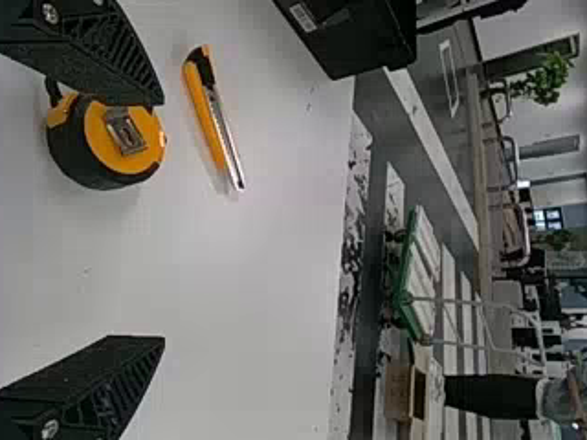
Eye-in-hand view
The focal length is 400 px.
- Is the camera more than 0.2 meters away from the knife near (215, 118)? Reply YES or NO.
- YES
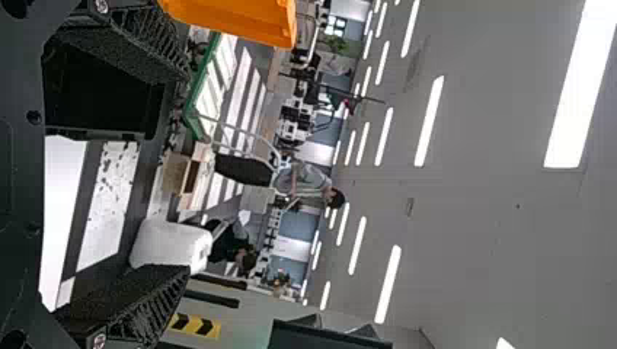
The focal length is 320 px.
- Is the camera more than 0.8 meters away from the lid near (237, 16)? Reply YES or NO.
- NO
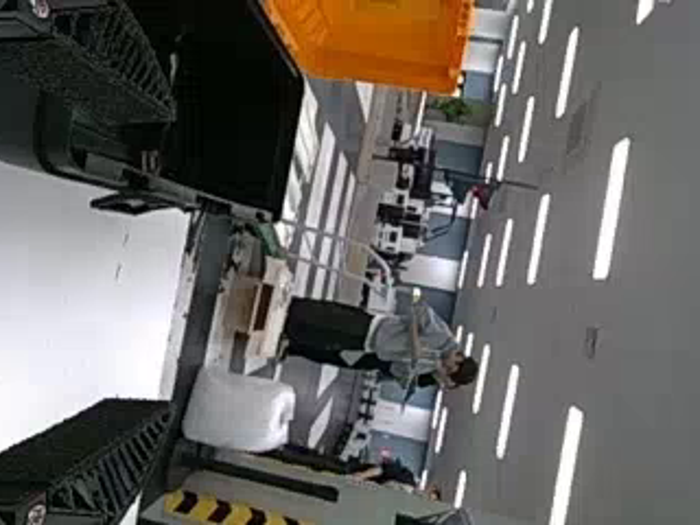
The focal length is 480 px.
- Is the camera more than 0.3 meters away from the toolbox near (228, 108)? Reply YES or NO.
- YES
